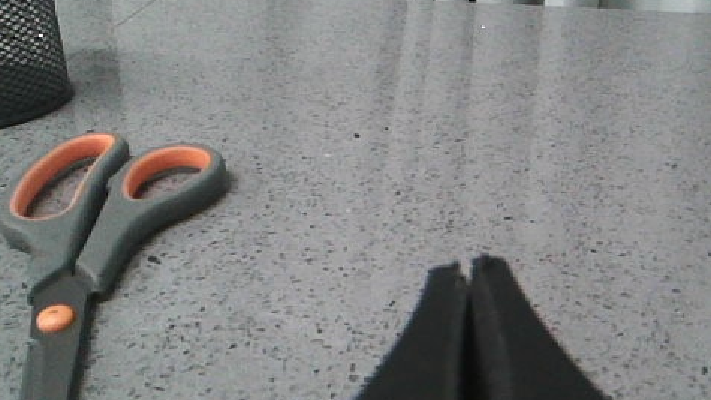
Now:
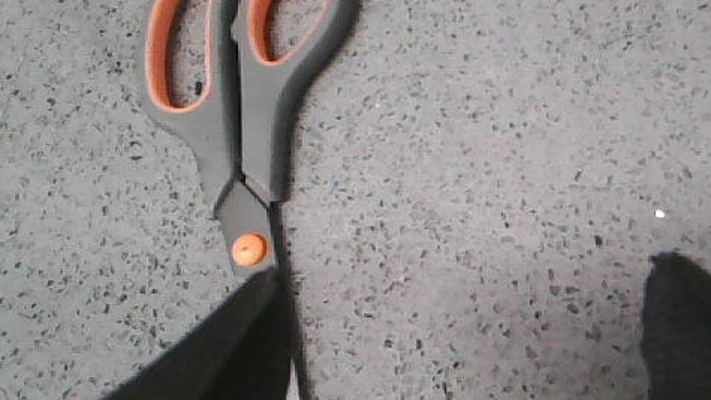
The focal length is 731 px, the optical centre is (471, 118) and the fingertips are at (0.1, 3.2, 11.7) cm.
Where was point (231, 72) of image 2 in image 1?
[95, 205]
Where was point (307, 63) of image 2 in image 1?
[169, 204]
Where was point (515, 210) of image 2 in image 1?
[330, 321]
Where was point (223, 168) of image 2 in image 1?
[59, 258]
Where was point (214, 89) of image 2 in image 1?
[74, 208]
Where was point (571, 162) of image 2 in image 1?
[387, 294]
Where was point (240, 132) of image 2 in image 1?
[86, 239]
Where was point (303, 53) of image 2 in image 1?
[168, 195]
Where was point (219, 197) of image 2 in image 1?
[43, 279]
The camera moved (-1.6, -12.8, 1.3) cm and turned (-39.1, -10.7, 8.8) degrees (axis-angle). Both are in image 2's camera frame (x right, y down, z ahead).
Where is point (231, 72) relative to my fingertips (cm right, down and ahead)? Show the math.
In image 1: (95, 205)
Lens distortion: small
Corrected for the turn = (95, 205) rotated by (39.1, 10.7, -8.8) degrees = (197, -273)
Parallax in y = -273 − 72 = -345 px
Pixels from centre = -273 − 118 = -391 px
Depth = (focal length × move down − pixels from centre × move ahead) ÷ parallax = (731 × (-12.8) − (-391) × 1.3) ÷ (-345) = (-9356.8 − (-508.3)) ÷ (-345) = -8848.5 ÷ (-345) = 25.6 cm
Right of the camera = (x − centre x) × depth ÷ focal length = (231 − 471) × 25.6 ÷ 731 = -8.4 cm
Down from the camera = (y − centre y) × depth ÷ focal length = (72 − 118) × 25.6 ÷ 731 = -1.6 cm
From the fingertips = (right, down, depth) − fingertips = (-8.4, -1.6, 25.6) − (0.1, 3.2, 11.7) = (-8.5, -4.8, 13.9) cm
Would closing now pinch that exact spot? no
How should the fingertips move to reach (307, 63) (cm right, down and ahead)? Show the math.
In image 1: (169, 204)
Lens distortion: small
Corrected for the turn = (169, 204) rotated by (39.1, 10.7, -8.8) degrees = (267, -290)
Parallax in y = -290 − 63 = -353 px
Pixels from centre = -290 − 118 = -408 px
Depth = (focal length × move down − pixels from centre × move ahead) ÷ parallax = (731 × (-12.8) − (-408) × 1.3) ÷ (-353) = (-9356.8 − (-530.4)) ÷ (-353) = -8826.4 ÷ (-353) = 25.0 cm
Right of the camera = (x − centre x) × depth ÷ focal length = (307 − 471) × 25.0 ÷ 731 = -5.6 cm
Down from the camera = (y − centre y) × depth ÷ focal length = (63 − 118) × 25.0 ÷ 731 = -1.9 cm
From the fingertips = (right, down, depth) − fingertips = (-5.6, -1.9, 25.0) − (0.1, 3.2, 11.7) = (-5.7, -5.1, 13.3) cm
Would closing now pinch that exact spot? no
